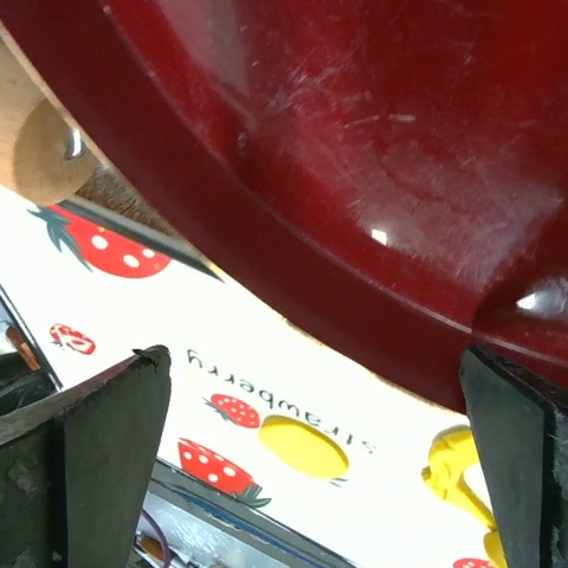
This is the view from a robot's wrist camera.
### How far do I need to slide sideways to line up with the printed strawberry at (207, 466)?
Options: left 82 mm | right 82 mm
left 82 mm

### If the end effector travels 80 mm straight along where it's pointed, does it stop short of the printed strawberry at (207, 466)?
Options: Yes | No
No

